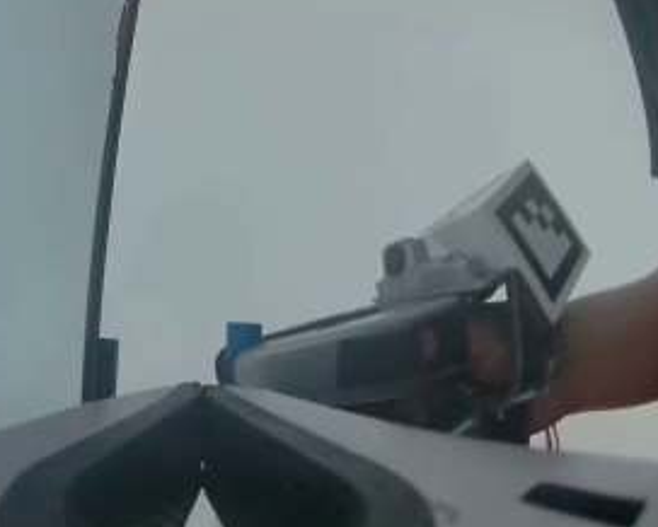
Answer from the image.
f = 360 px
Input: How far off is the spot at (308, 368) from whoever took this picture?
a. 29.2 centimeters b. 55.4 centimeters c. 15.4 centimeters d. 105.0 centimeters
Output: c
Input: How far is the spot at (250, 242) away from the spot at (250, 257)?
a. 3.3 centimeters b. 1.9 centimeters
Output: a
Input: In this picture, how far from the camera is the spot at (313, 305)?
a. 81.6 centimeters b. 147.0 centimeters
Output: a
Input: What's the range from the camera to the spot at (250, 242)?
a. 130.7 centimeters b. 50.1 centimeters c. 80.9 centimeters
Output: c
